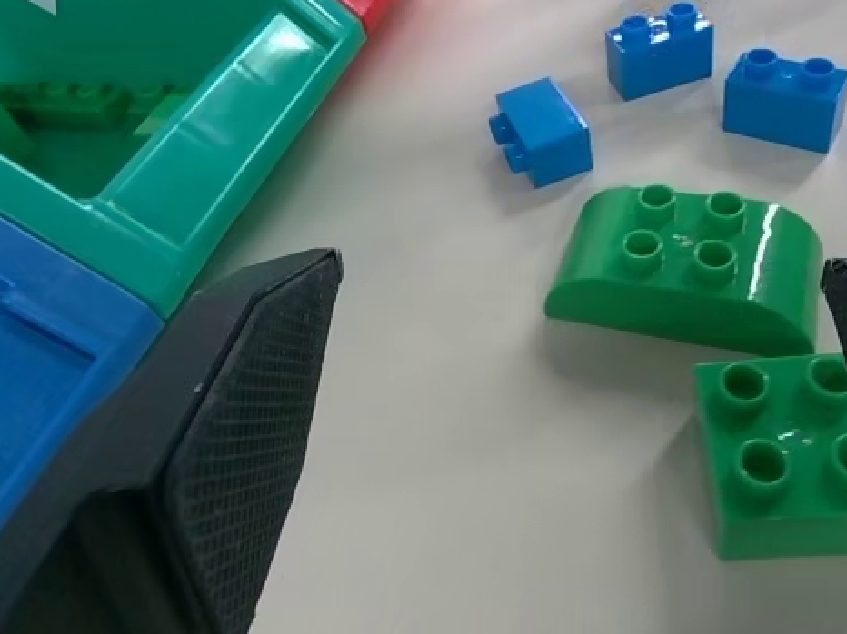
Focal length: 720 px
[request] So to get the small green block at (797, 489) to the small blue block at (784, 102), are we moving it closer to the camera or farther from the camera?
[reply] Farther
[request] Tell me which way the small green block at (797, 489) should move sideways to be centred in the frame.
[reply] Left
[request] Is the small blue block at (784, 102) wider than 13mm across?
[reply] Yes
[request] In screen terms, is the small green block at (797, 489) up or down from the small blue block at (784, 102)?
[reply] Down
